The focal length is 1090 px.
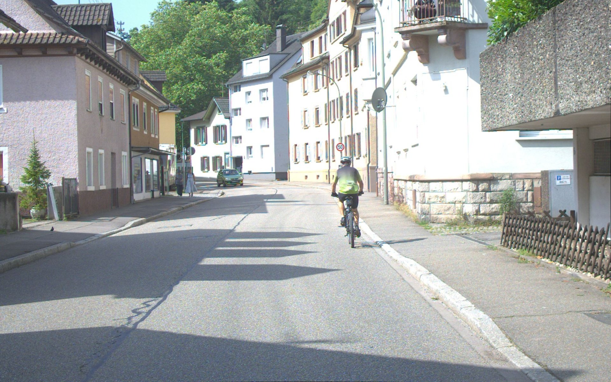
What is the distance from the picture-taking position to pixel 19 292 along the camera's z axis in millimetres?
15306

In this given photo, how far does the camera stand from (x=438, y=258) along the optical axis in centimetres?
1729

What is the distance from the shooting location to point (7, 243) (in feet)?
79.0

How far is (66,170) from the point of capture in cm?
3567

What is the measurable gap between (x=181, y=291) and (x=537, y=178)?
14092 millimetres

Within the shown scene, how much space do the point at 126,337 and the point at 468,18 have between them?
18324mm

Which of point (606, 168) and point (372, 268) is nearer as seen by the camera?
point (372, 268)

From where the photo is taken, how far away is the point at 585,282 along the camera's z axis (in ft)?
42.4

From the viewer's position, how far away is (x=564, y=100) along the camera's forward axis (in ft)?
43.6

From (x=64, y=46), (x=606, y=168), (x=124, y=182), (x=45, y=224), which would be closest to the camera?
(x=606, y=168)

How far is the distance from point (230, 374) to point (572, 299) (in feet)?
15.7

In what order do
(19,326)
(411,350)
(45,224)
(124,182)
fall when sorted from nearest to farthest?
(411,350) < (19,326) < (45,224) < (124,182)

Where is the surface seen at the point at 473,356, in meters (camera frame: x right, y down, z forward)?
(1.40, 1.39, 9.02)

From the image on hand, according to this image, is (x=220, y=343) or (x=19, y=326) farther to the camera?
(x=19, y=326)

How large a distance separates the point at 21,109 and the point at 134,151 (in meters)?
10.8

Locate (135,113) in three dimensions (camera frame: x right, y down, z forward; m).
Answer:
(-7.26, -3.18, 47.09)

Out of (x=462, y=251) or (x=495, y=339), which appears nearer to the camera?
(x=495, y=339)

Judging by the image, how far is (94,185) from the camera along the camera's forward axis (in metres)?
36.8

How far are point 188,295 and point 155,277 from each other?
2593mm

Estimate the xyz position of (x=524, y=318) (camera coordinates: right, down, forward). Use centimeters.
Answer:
(210, 124, 1035)

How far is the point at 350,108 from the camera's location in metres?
78.4

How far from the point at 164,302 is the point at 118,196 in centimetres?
2968

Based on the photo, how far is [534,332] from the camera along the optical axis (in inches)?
380
